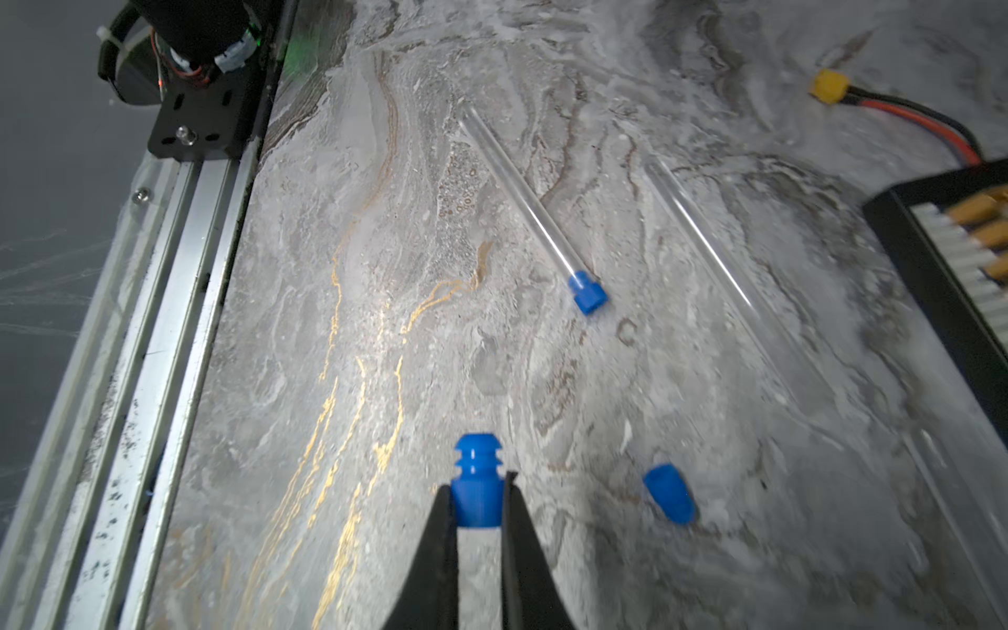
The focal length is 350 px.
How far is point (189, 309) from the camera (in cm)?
22.4
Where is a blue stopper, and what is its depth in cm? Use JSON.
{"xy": [478, 452], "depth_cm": 9.2}
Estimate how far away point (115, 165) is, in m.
0.26
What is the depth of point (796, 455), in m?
0.17
